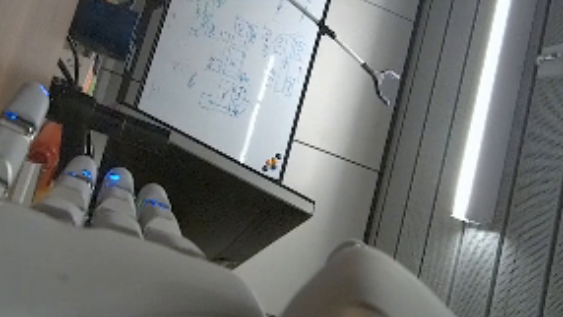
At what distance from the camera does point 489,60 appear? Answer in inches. Point 489,60 sits about 78.8in away.
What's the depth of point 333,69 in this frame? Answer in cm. Roughly 258.7cm from the viewpoint.
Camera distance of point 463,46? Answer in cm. I'd estimate 237.7cm.
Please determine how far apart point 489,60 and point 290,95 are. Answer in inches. It's about 34.2in.
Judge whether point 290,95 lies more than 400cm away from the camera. No.
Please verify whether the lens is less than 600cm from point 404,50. Yes.
